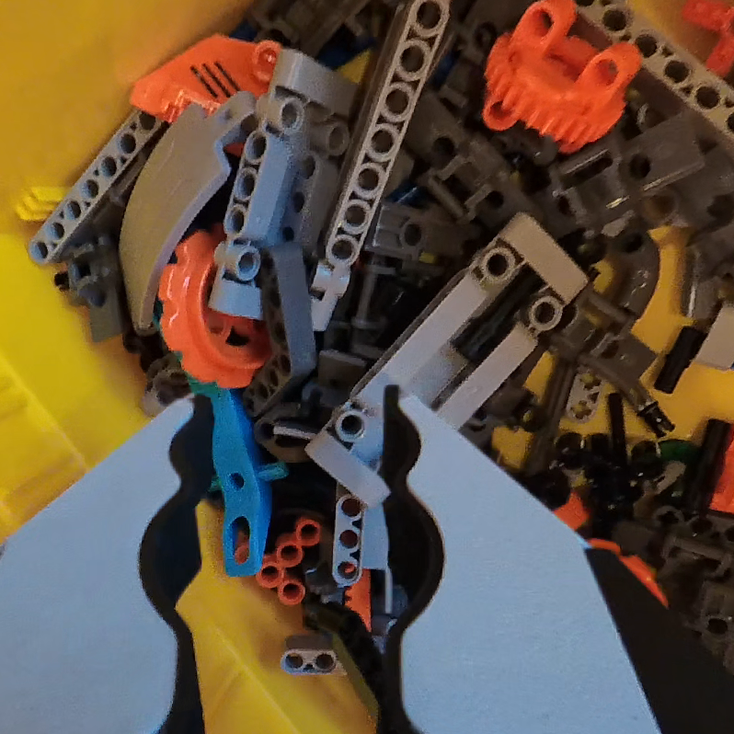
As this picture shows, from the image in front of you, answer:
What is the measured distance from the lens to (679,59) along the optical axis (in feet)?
0.54

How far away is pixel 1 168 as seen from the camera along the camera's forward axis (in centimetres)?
17.4

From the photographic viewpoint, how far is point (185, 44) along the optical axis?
0.18m

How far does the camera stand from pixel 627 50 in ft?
0.51

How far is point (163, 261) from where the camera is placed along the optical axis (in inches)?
7.00
